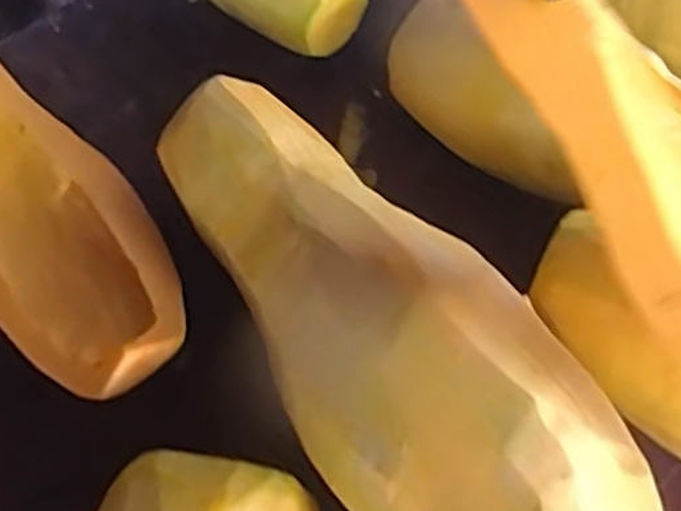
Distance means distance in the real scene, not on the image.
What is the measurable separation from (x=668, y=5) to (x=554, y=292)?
0.221m

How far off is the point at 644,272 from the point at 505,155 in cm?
19.1

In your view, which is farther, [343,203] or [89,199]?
[89,199]

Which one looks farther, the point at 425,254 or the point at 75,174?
the point at 75,174

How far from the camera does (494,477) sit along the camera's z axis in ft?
1.043

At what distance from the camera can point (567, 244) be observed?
415mm

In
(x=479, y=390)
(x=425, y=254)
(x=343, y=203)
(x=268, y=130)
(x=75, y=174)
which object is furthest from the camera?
(x=75, y=174)

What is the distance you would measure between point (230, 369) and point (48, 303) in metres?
0.108

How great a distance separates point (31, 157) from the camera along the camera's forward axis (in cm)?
53.0

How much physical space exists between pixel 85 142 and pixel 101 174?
4.3 cm

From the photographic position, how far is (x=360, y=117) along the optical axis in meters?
0.588

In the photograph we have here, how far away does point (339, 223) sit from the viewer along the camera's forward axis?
40.8 cm

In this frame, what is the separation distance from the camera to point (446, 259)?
1.260 feet

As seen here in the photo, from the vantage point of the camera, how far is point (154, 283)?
45.9 cm

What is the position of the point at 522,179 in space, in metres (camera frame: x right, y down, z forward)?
(0.118, -0.049, 0.503)

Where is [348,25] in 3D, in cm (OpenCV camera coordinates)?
(0.6, -16.4, 56.2)

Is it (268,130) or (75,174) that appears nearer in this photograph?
(268,130)

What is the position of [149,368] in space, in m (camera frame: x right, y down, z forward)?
(-0.095, 0.056, 0.419)

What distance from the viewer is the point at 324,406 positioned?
369 mm

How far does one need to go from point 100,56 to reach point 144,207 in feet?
0.601

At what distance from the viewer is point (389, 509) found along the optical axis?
0.343 metres

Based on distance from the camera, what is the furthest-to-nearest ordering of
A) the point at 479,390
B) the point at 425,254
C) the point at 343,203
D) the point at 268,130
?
1. the point at 268,130
2. the point at 343,203
3. the point at 425,254
4. the point at 479,390

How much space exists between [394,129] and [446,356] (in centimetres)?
28.1
